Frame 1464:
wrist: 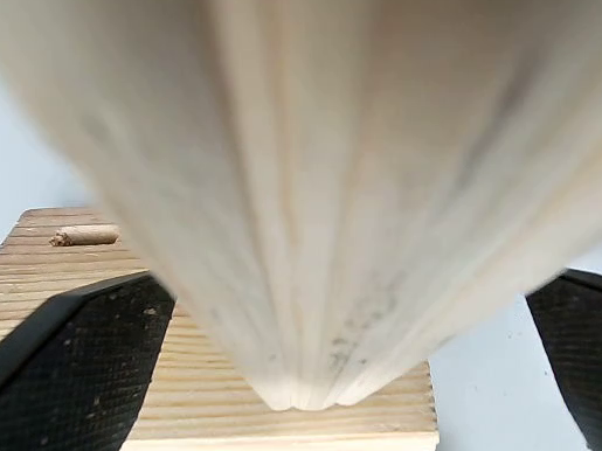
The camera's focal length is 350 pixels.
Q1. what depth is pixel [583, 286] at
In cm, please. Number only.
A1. 6.6

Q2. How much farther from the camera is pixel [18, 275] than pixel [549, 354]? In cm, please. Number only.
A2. 7.8

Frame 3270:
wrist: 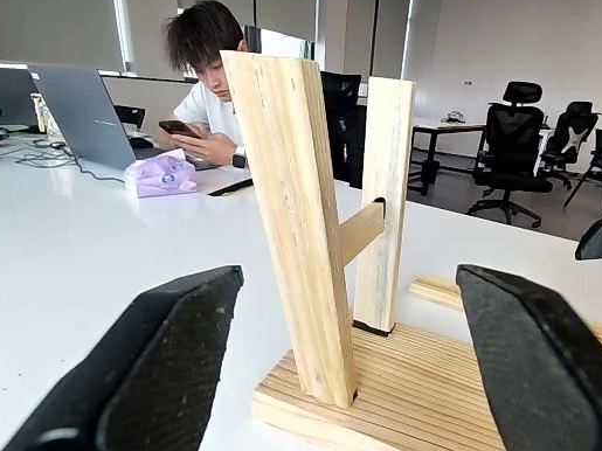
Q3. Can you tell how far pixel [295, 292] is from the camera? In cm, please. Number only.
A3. 19.3

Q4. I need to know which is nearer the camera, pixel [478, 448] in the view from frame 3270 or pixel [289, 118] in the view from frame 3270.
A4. pixel [289, 118] in the view from frame 3270

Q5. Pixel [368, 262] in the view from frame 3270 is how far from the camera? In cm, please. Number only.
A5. 29.3

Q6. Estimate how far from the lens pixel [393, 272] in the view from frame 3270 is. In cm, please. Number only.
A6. 28.6

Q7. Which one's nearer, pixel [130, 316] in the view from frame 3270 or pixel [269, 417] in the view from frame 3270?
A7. pixel [130, 316] in the view from frame 3270

